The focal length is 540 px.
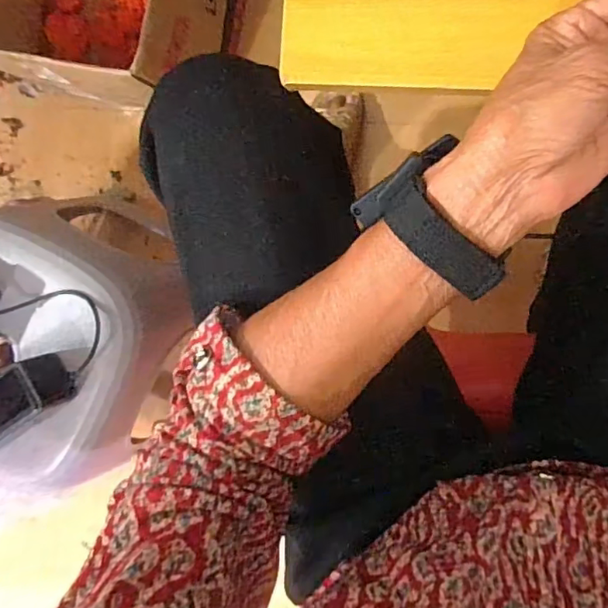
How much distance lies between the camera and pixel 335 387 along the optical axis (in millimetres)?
289

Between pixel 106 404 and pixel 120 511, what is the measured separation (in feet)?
1.025

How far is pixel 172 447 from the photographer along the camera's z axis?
30.9cm

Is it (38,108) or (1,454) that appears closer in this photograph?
(1,454)

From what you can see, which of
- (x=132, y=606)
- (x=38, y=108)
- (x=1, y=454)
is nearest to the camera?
(x=132, y=606)

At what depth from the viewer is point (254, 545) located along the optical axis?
1.052 feet

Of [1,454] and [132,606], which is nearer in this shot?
[132,606]

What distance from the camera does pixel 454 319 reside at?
78.6cm

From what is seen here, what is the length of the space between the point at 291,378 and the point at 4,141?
87.7 centimetres

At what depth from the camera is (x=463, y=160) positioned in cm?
22.3

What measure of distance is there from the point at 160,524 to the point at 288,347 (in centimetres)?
10.1

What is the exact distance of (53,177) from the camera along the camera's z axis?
36.90 inches

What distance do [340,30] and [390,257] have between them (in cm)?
13.9

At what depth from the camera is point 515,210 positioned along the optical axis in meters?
0.226

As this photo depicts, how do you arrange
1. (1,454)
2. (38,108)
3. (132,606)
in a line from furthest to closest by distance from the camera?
1. (38,108)
2. (1,454)
3. (132,606)

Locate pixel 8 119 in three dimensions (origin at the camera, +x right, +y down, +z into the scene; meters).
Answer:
(-0.481, -0.321, 0.948)

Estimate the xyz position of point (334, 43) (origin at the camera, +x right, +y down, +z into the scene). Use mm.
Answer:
(19, -150, 290)

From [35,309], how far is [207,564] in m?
0.410

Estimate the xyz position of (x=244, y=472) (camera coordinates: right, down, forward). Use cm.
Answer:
(-2.7, 8.5, 30.6)

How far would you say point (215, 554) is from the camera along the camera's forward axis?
0.283m

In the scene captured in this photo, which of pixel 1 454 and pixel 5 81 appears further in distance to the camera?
pixel 5 81

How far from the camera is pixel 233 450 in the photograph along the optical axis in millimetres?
302

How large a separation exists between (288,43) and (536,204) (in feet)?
0.554
